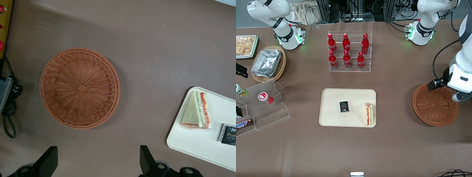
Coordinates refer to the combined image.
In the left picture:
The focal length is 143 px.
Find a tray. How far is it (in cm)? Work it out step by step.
Location: (191, 147)
Edges: (199, 158), (222, 96)
Apparent size = sqrt((222 - 199)^2 + (158 - 96)^2) = 66 px
Actual size ≈ 25.0 cm
Depth = focal length * actual size / apparent size = 143 * 25.0 / 66 = 54.2 cm
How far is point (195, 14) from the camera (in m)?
0.487
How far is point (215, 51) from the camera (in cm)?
49.6
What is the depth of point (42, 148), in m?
0.567
